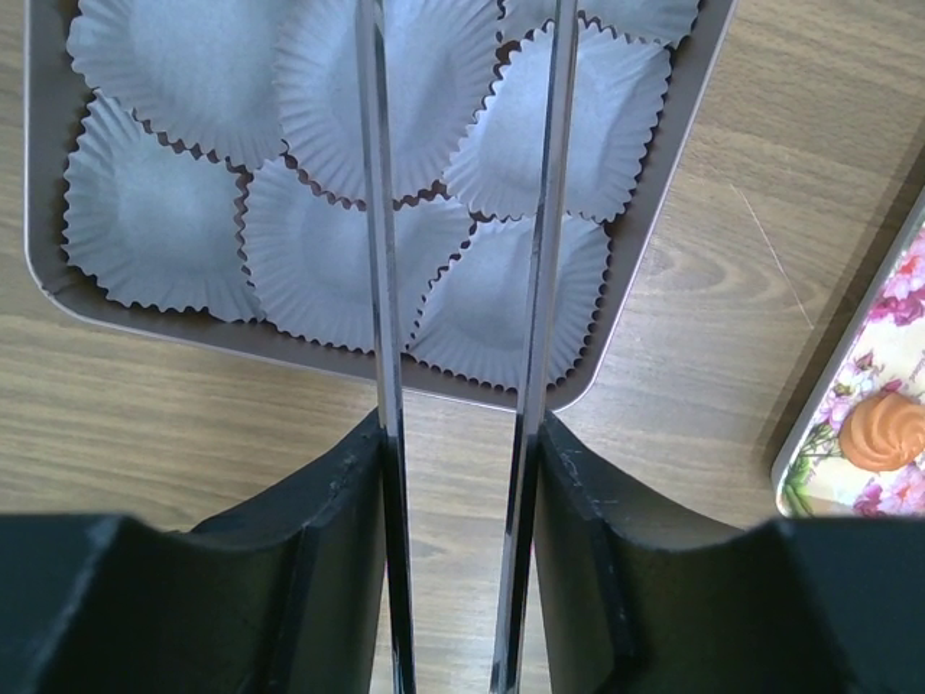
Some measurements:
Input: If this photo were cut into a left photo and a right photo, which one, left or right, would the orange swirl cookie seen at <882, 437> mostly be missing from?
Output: left
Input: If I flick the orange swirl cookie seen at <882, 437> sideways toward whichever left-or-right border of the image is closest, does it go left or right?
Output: right
